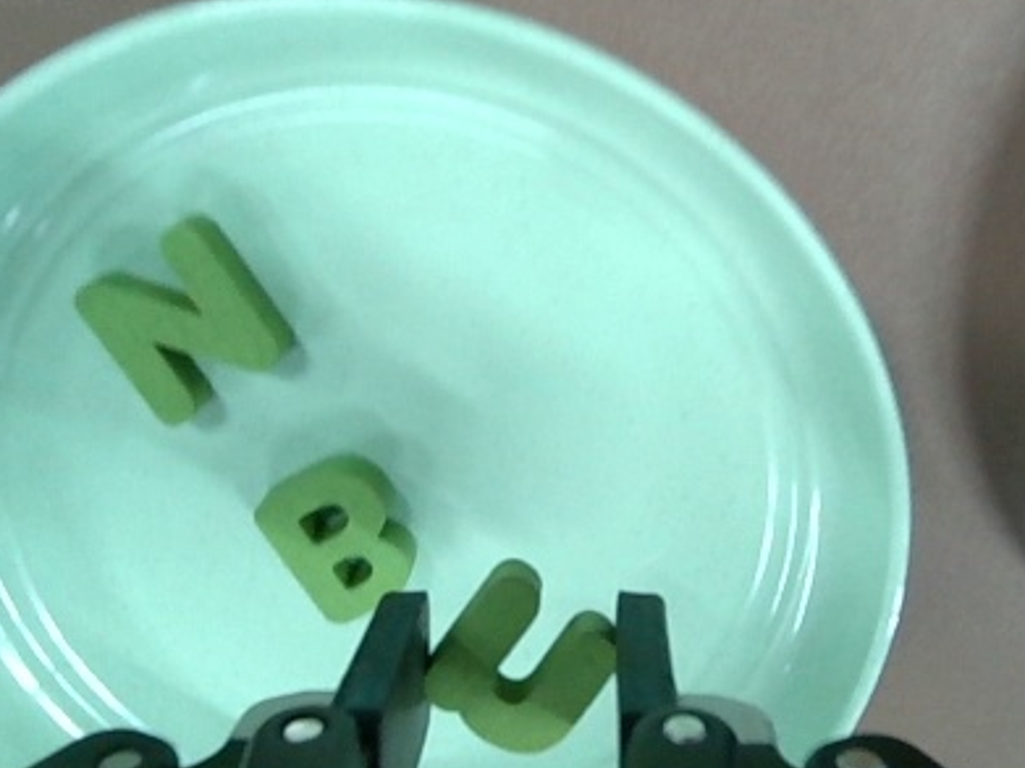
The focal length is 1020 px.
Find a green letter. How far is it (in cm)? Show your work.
Location: (150, 328)
Edges: (118, 366), (253, 276)
Apparent span = √((253 - 118)² + (366 - 276)²) = 162 px
True span ≈ 3.1 cm
Distance from the camera = focal length · true span / apparent span = 1020 · 3.1 / 162 = 19.5 cm
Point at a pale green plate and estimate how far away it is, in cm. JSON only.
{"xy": [564, 310], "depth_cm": 19.4}
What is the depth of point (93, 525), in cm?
20.8
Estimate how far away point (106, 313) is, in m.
0.189
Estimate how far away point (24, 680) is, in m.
0.209
